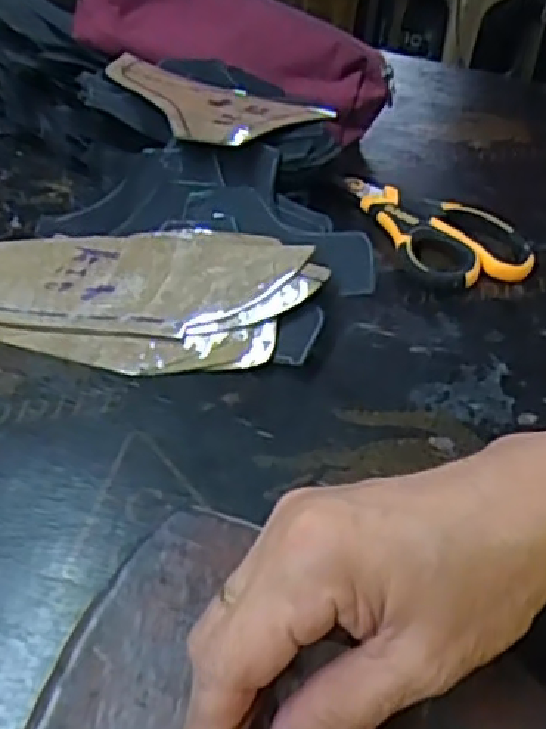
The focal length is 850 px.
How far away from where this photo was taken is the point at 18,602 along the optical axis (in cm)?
32.7

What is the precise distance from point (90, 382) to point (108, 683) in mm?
159

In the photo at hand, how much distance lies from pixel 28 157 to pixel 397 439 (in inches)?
12.52

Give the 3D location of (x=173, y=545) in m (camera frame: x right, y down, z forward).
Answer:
(-0.037, 0.068, 0.326)

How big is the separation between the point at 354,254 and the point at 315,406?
9.2 centimetres

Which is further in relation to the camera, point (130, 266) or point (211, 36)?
point (211, 36)

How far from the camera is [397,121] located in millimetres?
624

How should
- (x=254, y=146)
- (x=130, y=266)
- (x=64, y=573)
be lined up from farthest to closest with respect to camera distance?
(x=254, y=146), (x=130, y=266), (x=64, y=573)

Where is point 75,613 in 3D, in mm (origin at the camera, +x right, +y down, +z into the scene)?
(-73, 92, 325)

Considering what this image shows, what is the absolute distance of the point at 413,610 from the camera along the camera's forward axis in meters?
0.236

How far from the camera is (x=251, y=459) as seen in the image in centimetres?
38.5

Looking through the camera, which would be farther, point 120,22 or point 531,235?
point 120,22

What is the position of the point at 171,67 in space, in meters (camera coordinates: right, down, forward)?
(-0.066, -0.193, 0.540)

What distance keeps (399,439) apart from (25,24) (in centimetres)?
40.7

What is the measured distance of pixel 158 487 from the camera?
1.212ft

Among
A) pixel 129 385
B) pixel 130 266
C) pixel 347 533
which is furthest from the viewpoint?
pixel 130 266

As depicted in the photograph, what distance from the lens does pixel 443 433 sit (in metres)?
0.403

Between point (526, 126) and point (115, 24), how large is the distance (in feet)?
1.025

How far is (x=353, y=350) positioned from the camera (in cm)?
43.9

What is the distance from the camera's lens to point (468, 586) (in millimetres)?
238

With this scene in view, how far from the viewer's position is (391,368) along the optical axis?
1.416 ft

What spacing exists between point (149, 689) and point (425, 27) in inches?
81.19

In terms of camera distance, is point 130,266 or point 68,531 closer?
point 68,531
